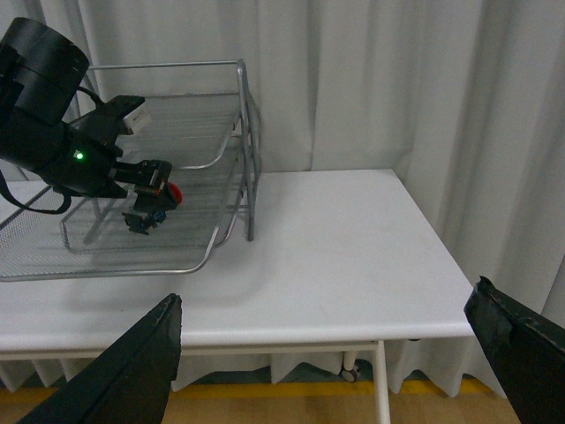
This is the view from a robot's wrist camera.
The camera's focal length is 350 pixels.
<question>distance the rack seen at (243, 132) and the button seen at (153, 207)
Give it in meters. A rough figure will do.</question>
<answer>0.21 m</answer>
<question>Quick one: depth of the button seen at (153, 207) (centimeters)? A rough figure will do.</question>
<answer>44 cm</answer>
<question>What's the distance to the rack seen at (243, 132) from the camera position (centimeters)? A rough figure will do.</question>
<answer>57 cm</answer>
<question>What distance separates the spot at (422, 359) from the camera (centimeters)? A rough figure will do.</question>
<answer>101 cm</answer>
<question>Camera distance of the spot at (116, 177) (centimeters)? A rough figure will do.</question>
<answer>38 cm</answer>
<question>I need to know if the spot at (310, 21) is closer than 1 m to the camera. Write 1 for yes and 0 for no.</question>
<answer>1</answer>
